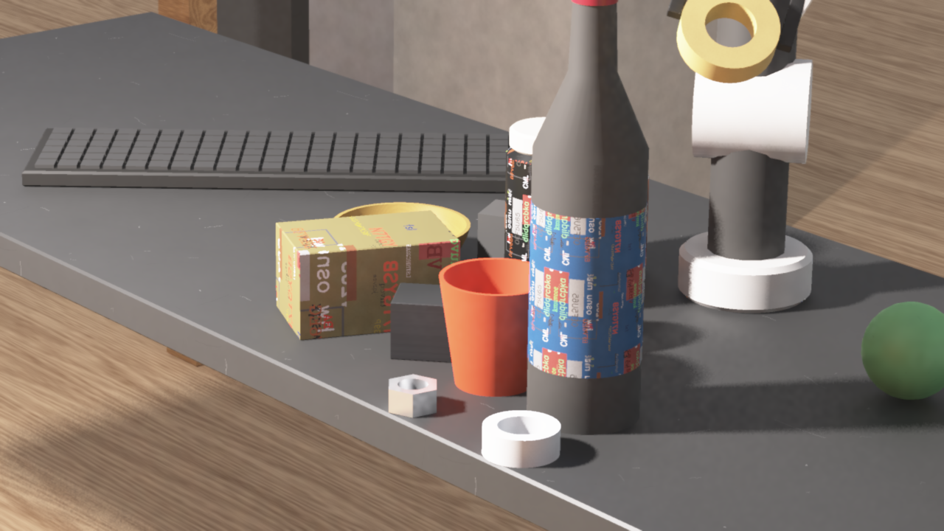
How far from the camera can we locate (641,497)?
1.75 metres

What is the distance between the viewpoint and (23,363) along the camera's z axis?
3917mm

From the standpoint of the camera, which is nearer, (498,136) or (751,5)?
(751,5)

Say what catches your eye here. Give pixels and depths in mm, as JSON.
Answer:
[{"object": "ball", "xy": [906, 350], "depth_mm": 1871}, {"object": "cube", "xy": [419, 324], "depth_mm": 1956}]

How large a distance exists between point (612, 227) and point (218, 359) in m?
0.36

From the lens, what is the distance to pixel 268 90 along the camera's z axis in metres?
2.63

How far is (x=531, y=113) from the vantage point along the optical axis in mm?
4277

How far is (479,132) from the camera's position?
8.220ft

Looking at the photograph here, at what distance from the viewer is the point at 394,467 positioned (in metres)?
3.59

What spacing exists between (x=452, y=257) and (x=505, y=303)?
5.97 inches

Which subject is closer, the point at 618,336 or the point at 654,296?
the point at 618,336

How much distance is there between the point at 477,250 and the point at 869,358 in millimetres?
369

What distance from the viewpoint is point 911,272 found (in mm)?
2159

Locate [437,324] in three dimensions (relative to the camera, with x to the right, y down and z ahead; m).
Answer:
(-0.024, 0.041, 1.955)

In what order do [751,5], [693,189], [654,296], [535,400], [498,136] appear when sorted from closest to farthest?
1. [751,5]
2. [535,400]
3. [654,296]
4. [498,136]
5. [693,189]

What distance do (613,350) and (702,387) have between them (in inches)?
4.81

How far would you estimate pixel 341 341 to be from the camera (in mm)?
2001

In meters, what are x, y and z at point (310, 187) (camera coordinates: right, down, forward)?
(-0.135, -0.065, 2.333)
